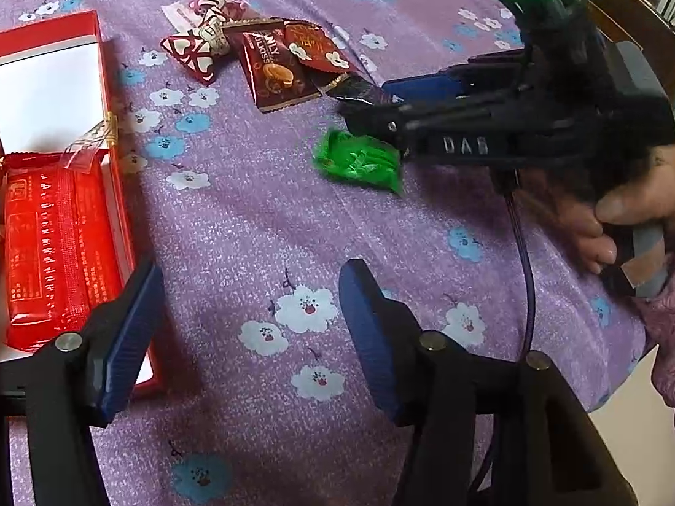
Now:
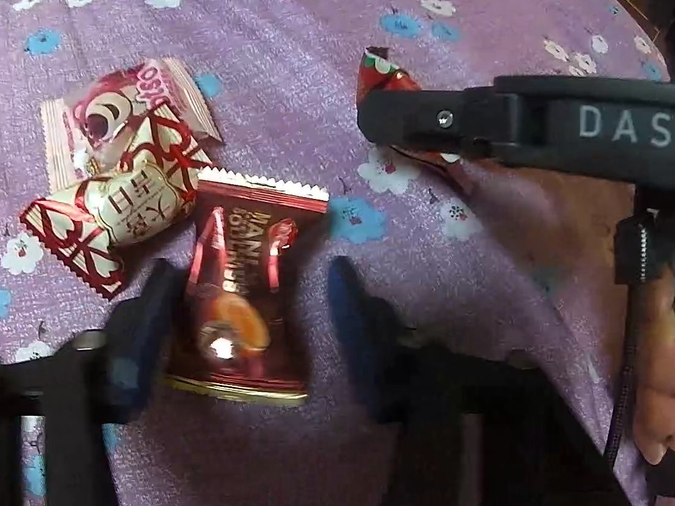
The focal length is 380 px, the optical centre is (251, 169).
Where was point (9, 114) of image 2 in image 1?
[133, 11]
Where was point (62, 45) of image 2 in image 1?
out of view
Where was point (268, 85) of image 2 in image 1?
[284, 8]
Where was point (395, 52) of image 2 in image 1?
[354, 3]
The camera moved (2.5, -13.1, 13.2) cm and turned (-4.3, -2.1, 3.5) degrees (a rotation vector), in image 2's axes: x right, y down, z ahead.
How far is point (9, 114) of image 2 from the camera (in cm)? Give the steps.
Match in image 1: (133, 11)
Lens distortion: too large to triangulate
Estimated depth: about 17.0 cm
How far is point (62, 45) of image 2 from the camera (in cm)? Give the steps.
Match in image 1: out of view, so can't triangulate
Estimated depth: about 19.9 cm
